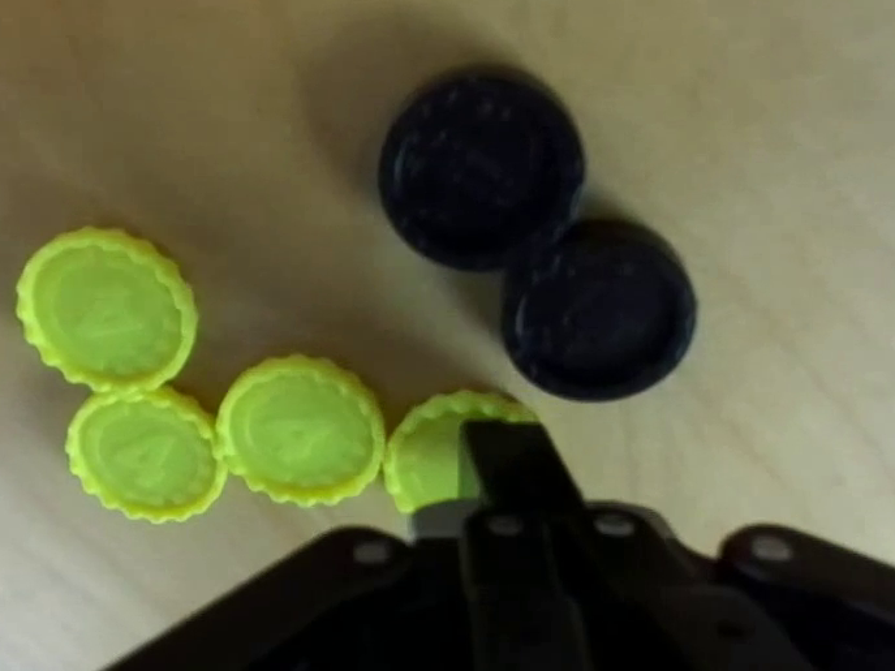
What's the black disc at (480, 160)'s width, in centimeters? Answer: Just about 3.0 centimeters.
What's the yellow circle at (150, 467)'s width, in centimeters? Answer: Just about 3.0 centimeters.
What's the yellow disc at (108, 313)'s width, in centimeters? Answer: Just about 3.2 centimeters.
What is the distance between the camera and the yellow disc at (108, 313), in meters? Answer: Depth: 0.168 meters.
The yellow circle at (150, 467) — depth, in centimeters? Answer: 18.4 centimeters.
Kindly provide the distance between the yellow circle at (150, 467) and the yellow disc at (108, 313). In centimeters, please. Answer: Roughly 3.3 centimeters.
